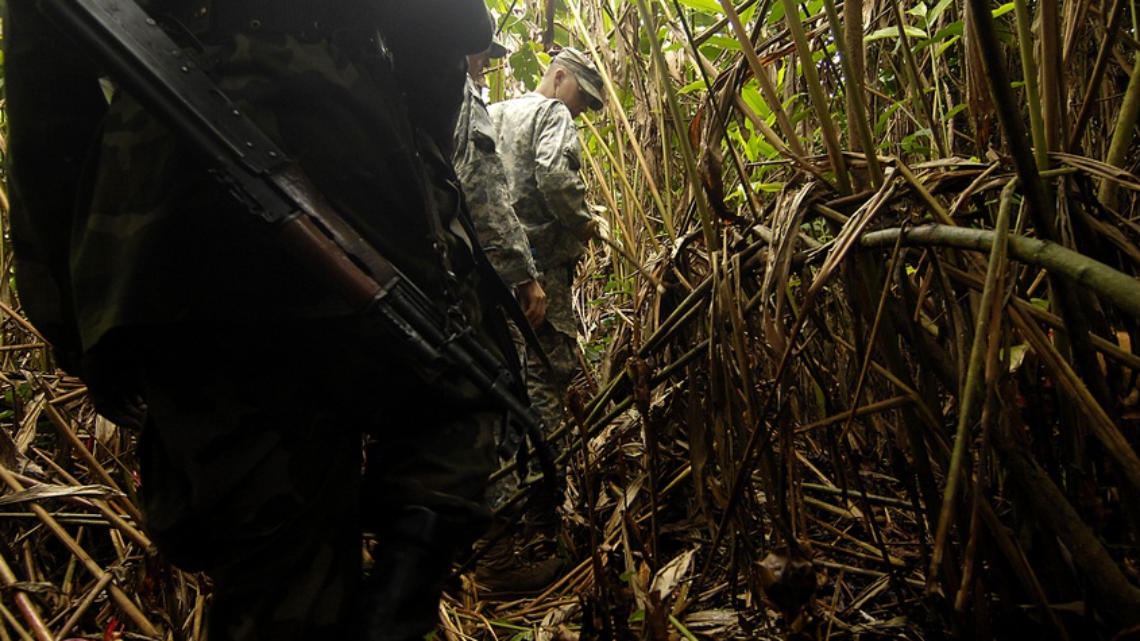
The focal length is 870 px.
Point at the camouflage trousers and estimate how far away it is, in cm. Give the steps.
Location: (552, 383)
Opposite edges: (552, 324), (560, 483)
Size in the image = √((560 − 552)² + (483 − 324)²) = 159 px
Actual size ≈ 56.1 cm
Distance = focal length × actual size ÷ size in the image = 870 × 56.1 ÷ 159 = 307.0 cm
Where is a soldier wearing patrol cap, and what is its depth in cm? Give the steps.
Location: (553, 205)
Opposite edges: (553, 60), (553, 428)
Size in the image = 428 − 60 = 368 px
Actual size ≈ 131.9 cm
Distance = focal length × actual size ÷ size in the image = 870 × 131.9 ÷ 368 = 311.8 cm
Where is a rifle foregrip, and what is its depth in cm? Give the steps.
Location: (329, 261)
Opposite edges: (286, 220), (374, 302)
Size in the image = √((374 − 286)² + (302 − 220)²) = 120 px
Actual size ≈ 18.7 cm
Distance = focal length × actual size ÷ size in the image = 870 × 18.7 ÷ 120 = 135.6 cm
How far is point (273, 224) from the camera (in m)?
1.339
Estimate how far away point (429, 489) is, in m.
1.458
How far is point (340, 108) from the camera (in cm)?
141.7
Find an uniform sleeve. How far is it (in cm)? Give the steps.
Location: (490, 194)
Opposite edges: (466, 89), (514, 286)
Size in the image = √((514 − 466)² + (286 − 89)²) = 203 px
Actual size ≈ 65.5 cm
Distance = focal length × actual size ÷ size in the image = 870 × 65.5 ÷ 203 = 280.7 cm
